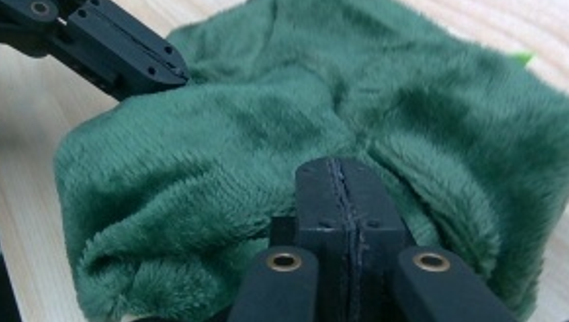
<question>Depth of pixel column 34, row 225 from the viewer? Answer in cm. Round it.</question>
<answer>Roughly 21 cm from the viewpoint.</answer>
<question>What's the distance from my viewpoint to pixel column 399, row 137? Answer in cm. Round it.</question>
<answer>About 12 cm from the camera.</answer>
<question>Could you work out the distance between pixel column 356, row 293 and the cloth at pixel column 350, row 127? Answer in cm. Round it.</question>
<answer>My estimate is 5 cm.</answer>
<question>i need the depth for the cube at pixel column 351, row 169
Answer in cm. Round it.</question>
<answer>The camera can't see the cube from here.</answer>
